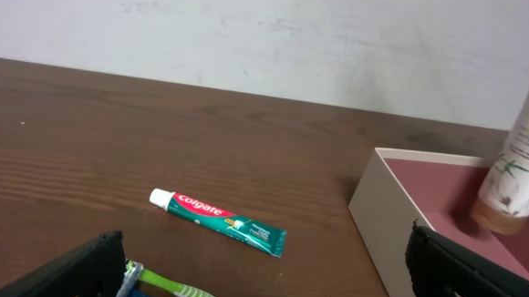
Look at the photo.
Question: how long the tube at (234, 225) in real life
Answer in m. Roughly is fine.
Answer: 0.15

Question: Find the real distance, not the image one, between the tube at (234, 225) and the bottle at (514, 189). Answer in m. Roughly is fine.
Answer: 0.28

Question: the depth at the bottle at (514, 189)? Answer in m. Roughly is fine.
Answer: 0.29

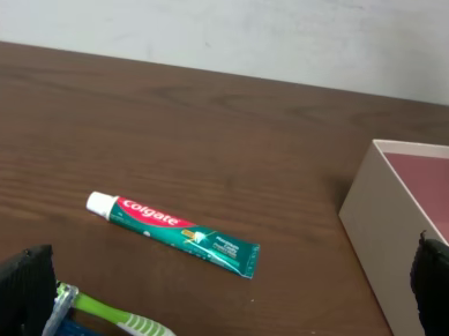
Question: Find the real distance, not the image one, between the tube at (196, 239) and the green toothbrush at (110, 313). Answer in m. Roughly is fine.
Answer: 0.08

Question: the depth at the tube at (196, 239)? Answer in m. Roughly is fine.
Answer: 0.30

